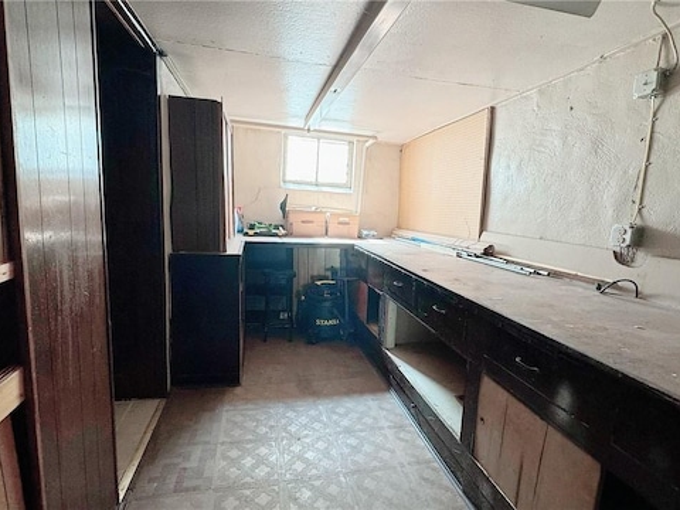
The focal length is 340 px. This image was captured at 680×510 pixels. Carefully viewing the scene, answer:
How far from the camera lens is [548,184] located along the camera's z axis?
2.01 metres

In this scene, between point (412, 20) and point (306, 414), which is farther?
point (306, 414)

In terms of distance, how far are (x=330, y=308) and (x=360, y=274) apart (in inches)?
17.7

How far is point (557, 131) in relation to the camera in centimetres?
196

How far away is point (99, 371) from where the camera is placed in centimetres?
129

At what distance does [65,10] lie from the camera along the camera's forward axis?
3.39ft

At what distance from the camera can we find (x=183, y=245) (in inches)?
90.8

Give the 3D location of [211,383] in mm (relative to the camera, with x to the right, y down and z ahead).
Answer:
(-907, 914, 2460)

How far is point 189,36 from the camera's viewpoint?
1.79m

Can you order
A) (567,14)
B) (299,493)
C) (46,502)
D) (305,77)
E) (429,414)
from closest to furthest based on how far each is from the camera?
(46,502) < (567,14) < (299,493) < (429,414) < (305,77)

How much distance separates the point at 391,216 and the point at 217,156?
245 cm

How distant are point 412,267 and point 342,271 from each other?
161 centimetres

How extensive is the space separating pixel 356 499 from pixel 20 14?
198 centimetres

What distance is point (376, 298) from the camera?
126 inches

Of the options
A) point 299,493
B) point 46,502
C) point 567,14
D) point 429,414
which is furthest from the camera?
point 429,414

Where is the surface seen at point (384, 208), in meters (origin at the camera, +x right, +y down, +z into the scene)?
(0.57, -0.57, 4.21)

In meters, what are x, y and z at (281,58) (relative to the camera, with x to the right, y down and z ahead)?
(-0.33, -1.13, 1.97)

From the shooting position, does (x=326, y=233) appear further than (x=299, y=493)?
Yes

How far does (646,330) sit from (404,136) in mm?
3089

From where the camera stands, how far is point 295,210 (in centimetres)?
369

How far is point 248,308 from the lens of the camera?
12.0 feet

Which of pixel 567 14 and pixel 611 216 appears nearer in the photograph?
pixel 567 14

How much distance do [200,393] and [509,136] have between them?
281 cm
